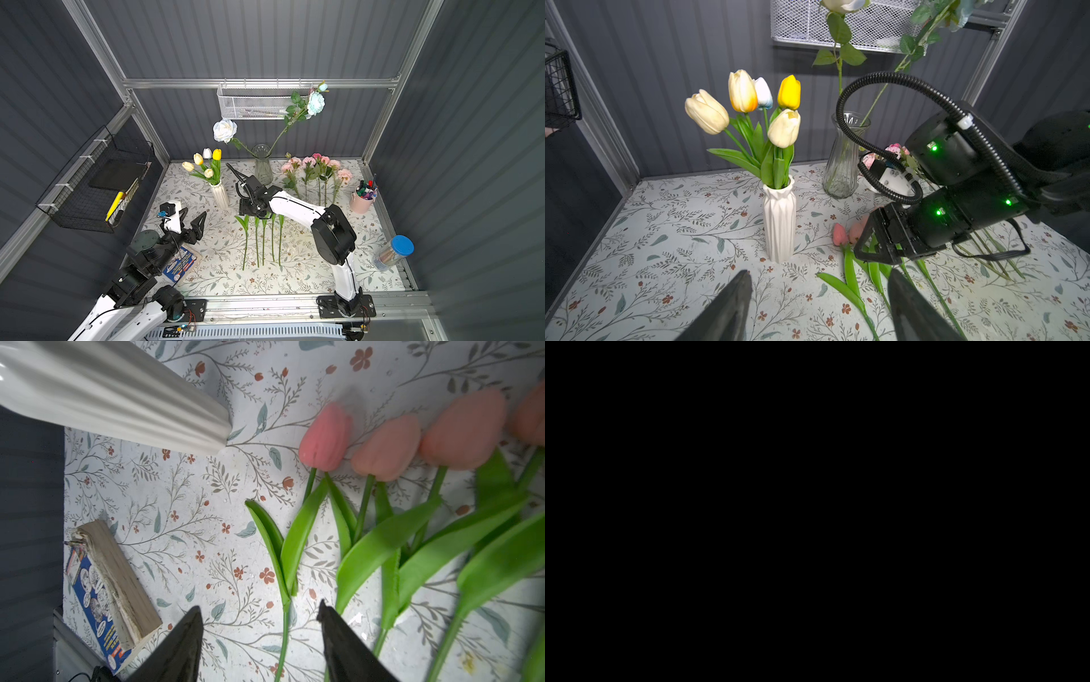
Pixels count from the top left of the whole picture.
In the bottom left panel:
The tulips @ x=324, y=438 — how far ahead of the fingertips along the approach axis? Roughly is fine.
Approx. 8cm
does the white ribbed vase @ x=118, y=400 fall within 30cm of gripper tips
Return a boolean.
True
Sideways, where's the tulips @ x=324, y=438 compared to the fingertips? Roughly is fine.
Right: 4cm
